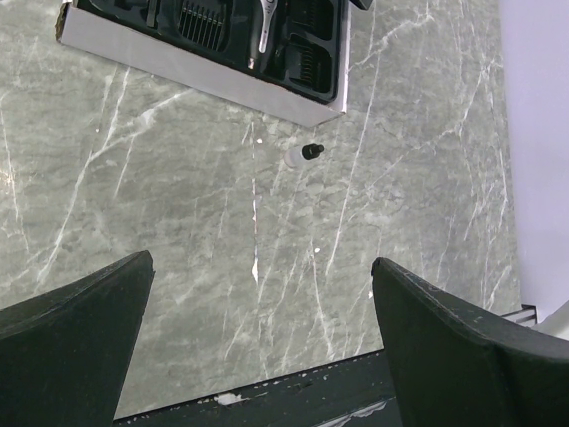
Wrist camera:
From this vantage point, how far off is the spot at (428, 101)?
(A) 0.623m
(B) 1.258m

(A) 0.623m

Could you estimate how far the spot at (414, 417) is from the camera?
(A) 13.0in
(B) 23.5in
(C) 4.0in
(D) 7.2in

(C) 4.0in

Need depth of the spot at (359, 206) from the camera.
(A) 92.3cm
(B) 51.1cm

(B) 51.1cm

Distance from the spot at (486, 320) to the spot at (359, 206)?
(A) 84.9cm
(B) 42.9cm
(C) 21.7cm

(B) 42.9cm

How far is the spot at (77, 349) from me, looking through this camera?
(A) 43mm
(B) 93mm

(B) 93mm

